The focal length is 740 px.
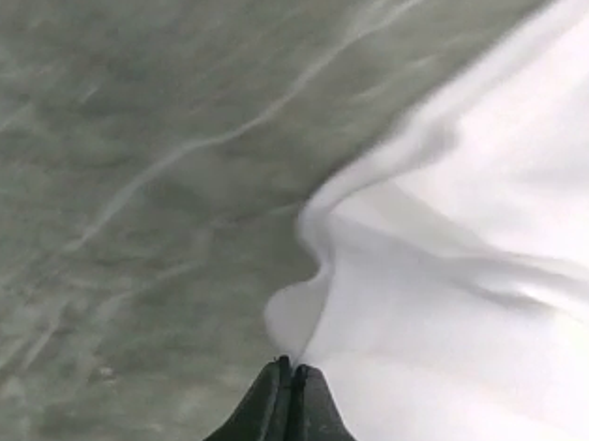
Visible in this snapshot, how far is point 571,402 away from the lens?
0.285 m

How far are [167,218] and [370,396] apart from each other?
104 mm

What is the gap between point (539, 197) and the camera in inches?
9.43

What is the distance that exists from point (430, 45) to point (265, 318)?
97 mm

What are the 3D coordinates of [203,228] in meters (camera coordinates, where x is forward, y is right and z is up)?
(0.214, -0.026, -0.003)

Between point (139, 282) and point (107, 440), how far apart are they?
0.198ft

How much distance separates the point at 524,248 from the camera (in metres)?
0.246

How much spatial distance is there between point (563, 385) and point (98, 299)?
180 millimetres

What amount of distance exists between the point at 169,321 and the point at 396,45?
0.105 meters

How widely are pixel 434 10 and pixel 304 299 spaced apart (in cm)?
9.6

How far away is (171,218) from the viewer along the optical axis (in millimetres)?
210

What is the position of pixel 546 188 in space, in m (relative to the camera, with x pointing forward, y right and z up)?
(0.239, 0.083, 0.010)

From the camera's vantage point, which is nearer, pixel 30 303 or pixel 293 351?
pixel 30 303

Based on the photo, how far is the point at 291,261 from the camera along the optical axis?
23.0 centimetres

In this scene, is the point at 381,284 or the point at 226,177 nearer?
the point at 226,177

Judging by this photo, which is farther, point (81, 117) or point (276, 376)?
point (81, 117)

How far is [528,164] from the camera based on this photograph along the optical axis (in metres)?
0.235

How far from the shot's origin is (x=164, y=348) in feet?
0.749

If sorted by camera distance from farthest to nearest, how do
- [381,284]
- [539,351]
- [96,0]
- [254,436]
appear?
[539,351] > [381,284] > [96,0] > [254,436]

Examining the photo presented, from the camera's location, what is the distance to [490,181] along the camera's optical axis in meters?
0.233

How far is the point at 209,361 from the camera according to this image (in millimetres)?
237

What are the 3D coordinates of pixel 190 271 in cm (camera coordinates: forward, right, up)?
(21.9, -3.1, -1.5)

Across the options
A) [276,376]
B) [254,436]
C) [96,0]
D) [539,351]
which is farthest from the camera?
[539,351]
